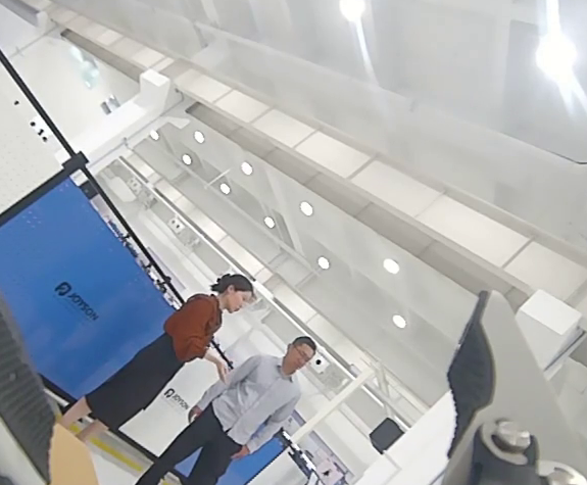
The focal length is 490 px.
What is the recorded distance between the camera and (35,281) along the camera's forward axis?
2.617 metres

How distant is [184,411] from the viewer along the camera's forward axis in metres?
4.042

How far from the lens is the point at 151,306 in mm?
3290

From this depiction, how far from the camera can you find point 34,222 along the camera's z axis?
2.475 meters

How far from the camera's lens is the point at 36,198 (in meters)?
2.425

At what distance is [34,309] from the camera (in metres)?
2.695

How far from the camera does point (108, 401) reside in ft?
9.496
